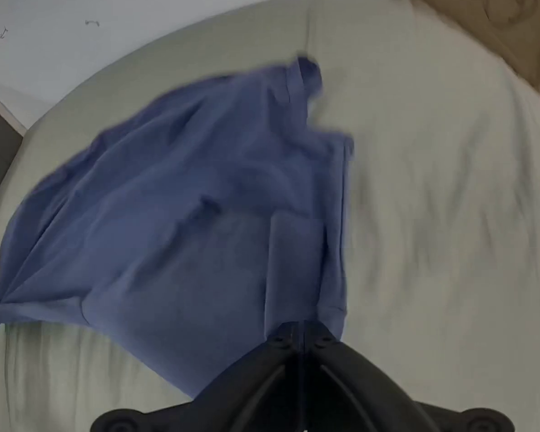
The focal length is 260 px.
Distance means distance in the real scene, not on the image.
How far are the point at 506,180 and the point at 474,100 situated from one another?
12.3 centimetres

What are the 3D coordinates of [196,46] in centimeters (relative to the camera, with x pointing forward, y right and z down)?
(47.2, -16.9, -36.5)

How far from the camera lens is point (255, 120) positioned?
0.803 ft

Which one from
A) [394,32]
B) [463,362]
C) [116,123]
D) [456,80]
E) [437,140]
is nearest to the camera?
[463,362]

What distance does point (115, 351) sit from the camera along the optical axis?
19.8 centimetres

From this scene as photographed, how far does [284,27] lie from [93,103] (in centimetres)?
47.2

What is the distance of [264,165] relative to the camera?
0.736ft

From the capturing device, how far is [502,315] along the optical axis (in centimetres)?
12.8

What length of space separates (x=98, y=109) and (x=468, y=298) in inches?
27.00

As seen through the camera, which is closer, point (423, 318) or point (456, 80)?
point (423, 318)

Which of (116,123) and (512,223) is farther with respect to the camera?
(116,123)

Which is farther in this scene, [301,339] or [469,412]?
[301,339]

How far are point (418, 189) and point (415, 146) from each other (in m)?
0.050

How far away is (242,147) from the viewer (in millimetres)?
240

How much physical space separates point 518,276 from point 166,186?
1.087 ft

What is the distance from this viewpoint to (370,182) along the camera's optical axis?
0.209m

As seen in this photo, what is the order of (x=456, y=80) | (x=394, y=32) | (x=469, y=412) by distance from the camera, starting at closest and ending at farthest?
(x=469, y=412) < (x=456, y=80) < (x=394, y=32)

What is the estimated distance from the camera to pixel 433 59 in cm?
27.8

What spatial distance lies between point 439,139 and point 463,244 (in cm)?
11.4

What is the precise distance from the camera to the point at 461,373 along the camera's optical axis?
0.121 meters

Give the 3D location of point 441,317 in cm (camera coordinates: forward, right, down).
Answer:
(14.4, 11.9, 7.2)

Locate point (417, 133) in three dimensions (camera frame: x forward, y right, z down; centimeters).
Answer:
(22.2, 14.6, -8.4)

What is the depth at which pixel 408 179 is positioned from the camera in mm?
201
